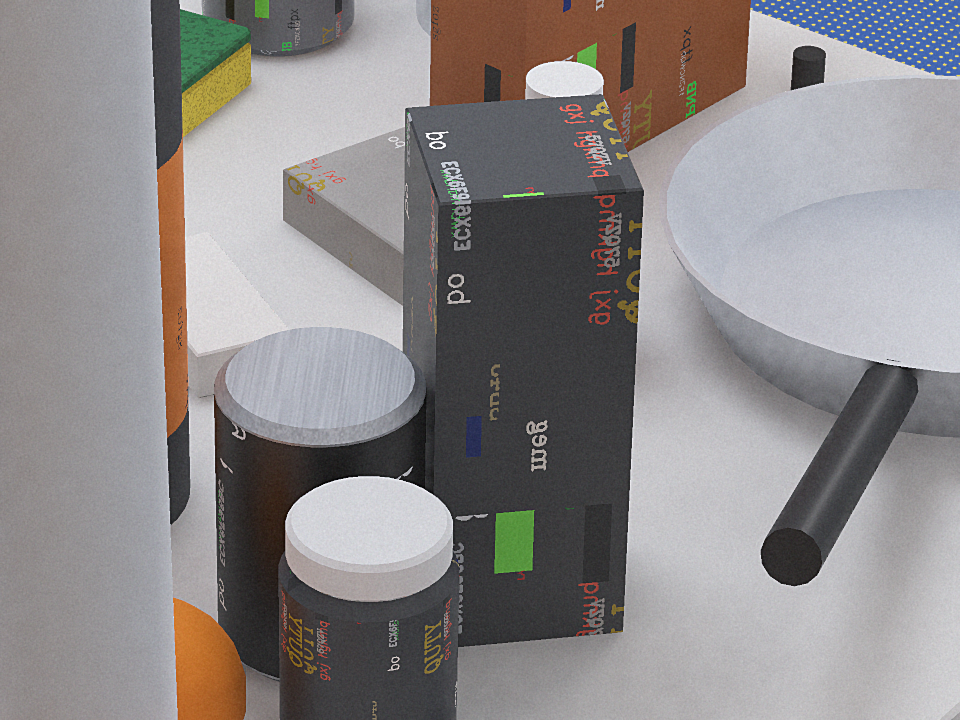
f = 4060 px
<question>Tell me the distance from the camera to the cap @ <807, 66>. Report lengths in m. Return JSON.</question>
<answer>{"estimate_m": 1.81}</answer>
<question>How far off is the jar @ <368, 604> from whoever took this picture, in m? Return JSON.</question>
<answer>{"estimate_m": 1.33}</answer>
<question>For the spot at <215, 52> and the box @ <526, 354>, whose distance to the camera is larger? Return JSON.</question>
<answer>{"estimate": "spot at <215, 52>"}</answer>
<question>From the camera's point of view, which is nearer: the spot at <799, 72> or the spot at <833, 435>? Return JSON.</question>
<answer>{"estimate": "spot at <833, 435>"}</answer>
